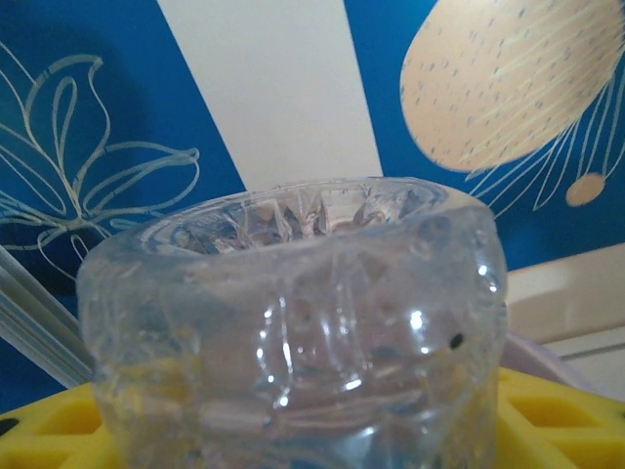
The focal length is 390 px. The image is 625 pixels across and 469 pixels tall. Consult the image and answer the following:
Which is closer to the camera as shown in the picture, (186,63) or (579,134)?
(186,63)

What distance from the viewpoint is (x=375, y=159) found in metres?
0.343

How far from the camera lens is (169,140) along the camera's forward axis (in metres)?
0.321

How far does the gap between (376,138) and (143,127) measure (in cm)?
19.5

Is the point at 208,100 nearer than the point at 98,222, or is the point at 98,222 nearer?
the point at 208,100

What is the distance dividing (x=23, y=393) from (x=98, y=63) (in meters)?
0.335

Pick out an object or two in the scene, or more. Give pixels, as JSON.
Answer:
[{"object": "clear bottle", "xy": [293, 323]}]

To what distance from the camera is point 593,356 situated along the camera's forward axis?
461 millimetres

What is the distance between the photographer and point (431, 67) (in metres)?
0.299

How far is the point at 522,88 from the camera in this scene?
0.311 metres

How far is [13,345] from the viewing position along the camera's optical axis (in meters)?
0.385

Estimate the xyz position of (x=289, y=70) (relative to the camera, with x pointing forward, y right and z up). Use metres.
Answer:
(0.295, -0.018, 0.125)

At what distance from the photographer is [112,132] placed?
314 mm

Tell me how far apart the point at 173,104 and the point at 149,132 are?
33 millimetres

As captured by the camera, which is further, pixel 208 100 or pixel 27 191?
pixel 27 191

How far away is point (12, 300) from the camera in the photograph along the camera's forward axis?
37.7 cm

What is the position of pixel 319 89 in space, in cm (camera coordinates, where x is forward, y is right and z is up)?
(30.4, 0.5, 11.4)

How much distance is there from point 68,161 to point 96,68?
8.7cm
